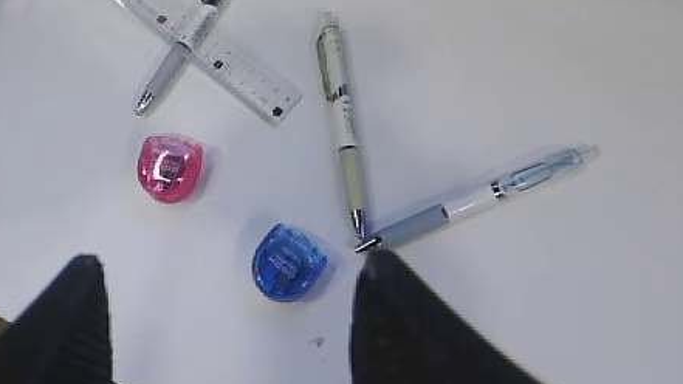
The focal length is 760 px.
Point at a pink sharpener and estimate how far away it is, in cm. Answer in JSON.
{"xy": [171, 163], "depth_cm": 46.3}
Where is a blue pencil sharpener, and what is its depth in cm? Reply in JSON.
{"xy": [287, 267], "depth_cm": 42.9}
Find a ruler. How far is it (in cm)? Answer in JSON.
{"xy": [228, 65], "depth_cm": 49.7}
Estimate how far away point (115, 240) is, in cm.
47.1
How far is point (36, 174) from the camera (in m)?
0.49
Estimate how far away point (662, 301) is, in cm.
41.1
